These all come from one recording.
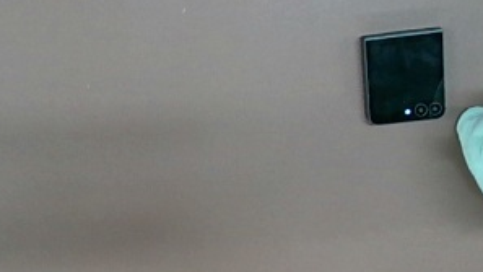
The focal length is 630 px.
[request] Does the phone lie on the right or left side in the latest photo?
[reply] Right
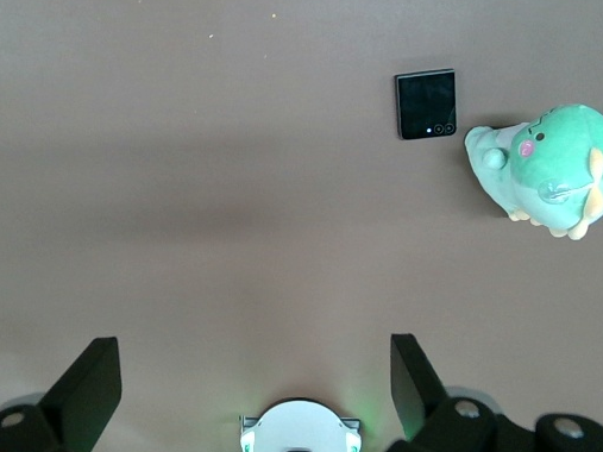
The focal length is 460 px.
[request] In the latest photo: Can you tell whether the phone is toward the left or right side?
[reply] Right
